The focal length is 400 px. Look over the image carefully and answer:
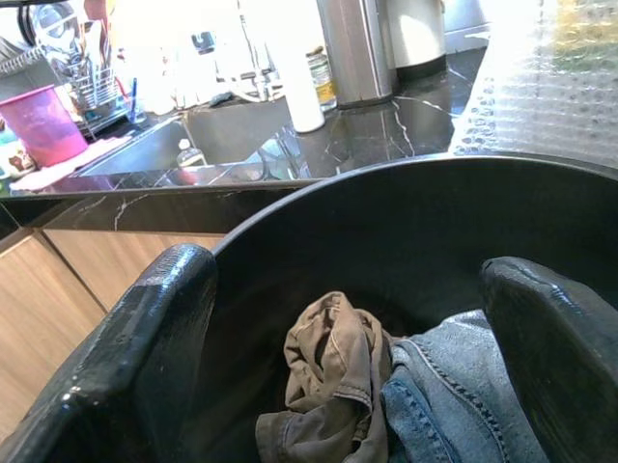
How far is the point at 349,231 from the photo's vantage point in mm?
313

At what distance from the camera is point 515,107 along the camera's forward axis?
0.842ft

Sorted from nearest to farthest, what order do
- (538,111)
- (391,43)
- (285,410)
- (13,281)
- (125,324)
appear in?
(125,324)
(538,111)
(285,410)
(391,43)
(13,281)

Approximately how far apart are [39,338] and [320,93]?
885 mm

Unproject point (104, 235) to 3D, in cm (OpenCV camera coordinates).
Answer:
(-47.5, 0.8, 86.7)

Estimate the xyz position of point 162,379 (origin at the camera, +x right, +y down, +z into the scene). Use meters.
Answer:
(-0.026, 0.025, 0.066)

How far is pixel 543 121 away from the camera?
9.93 inches

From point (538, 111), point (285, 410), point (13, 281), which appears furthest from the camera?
point (13, 281)

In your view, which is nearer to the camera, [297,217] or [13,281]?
[297,217]

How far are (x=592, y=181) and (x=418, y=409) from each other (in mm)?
187

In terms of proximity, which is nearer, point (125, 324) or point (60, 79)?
point (125, 324)

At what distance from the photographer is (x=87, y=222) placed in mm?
865

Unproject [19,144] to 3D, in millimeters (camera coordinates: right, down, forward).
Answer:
(-788, -237, 1015)

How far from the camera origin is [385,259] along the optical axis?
13.24 inches

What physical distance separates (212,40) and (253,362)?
3.299 feet

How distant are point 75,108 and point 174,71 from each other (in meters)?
0.31

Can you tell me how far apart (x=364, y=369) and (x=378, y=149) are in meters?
0.36

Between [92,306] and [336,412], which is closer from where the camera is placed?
[336,412]

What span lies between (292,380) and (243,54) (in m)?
0.94

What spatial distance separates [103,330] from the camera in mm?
63

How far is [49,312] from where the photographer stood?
94.5cm

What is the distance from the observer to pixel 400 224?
0.32m

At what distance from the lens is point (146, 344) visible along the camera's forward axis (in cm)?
6.1
